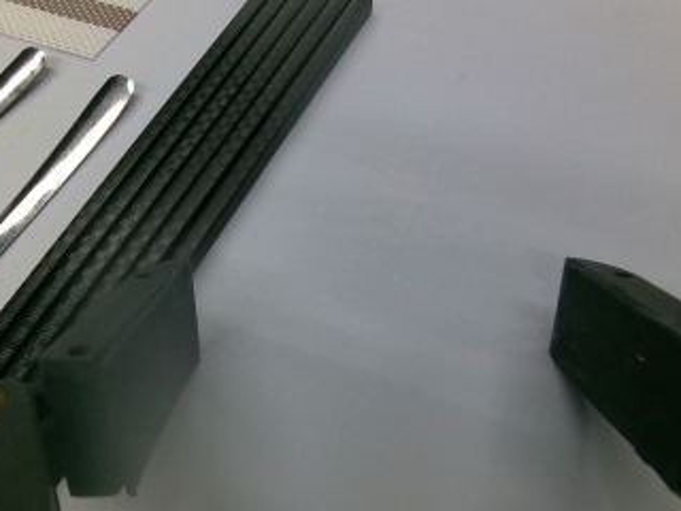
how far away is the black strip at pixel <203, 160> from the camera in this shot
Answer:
About 12.0 cm.
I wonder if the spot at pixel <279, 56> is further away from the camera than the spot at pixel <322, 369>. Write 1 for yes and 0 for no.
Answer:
1
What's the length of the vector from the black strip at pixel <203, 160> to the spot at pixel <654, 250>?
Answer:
About 11.6 cm.
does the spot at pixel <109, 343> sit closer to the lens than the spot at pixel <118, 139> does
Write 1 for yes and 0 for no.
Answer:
1
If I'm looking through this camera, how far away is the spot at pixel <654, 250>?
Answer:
About 11.5 cm.
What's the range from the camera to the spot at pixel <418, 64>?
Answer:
About 14.5 cm.
